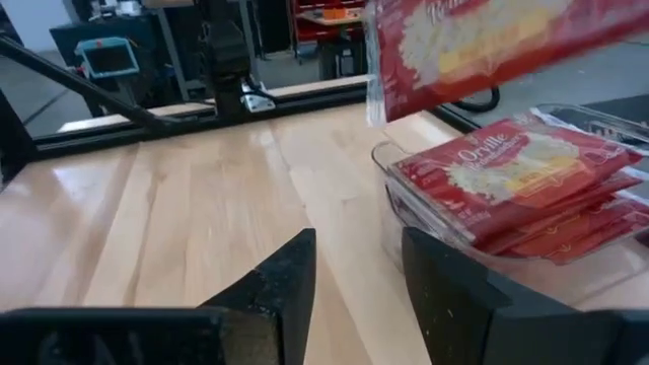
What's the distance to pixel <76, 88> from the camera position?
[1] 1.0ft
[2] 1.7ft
[2] 1.7ft
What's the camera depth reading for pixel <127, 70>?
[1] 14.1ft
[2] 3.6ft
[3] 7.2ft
[3] 7.2ft
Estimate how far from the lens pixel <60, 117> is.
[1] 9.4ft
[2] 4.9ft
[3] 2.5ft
[1] 9.4ft
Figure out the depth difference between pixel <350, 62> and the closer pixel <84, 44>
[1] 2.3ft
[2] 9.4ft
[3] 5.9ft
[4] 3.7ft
[1] 2.3ft
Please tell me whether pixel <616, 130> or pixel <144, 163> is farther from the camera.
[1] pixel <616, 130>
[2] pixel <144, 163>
[2] pixel <144, 163>
